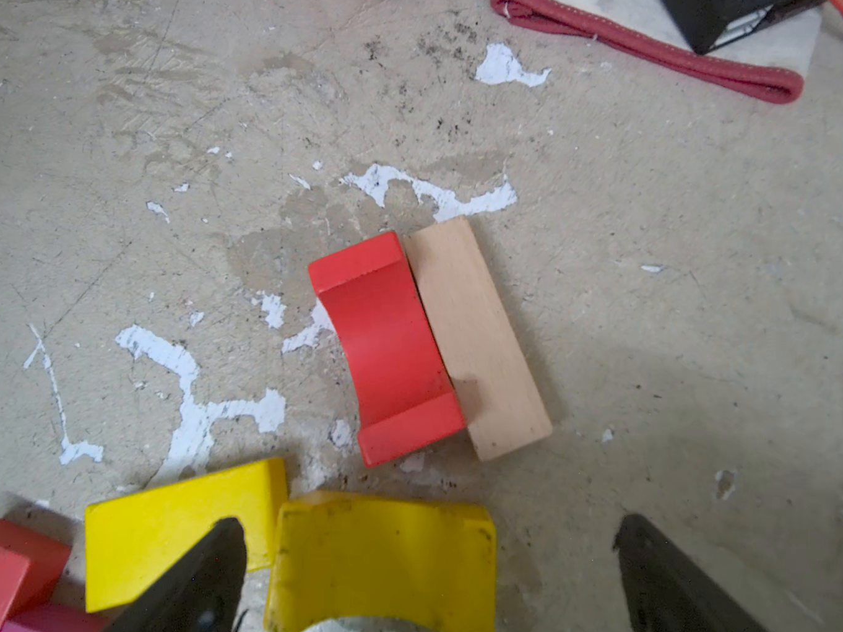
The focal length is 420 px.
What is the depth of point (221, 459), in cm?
14.6
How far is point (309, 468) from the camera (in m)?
0.144
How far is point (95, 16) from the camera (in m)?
0.203
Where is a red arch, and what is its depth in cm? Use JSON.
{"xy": [385, 347], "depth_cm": 14.0}
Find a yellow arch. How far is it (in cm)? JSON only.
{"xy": [382, 568], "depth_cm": 12.1}
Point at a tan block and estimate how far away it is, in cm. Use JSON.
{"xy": [478, 341], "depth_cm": 14.0}
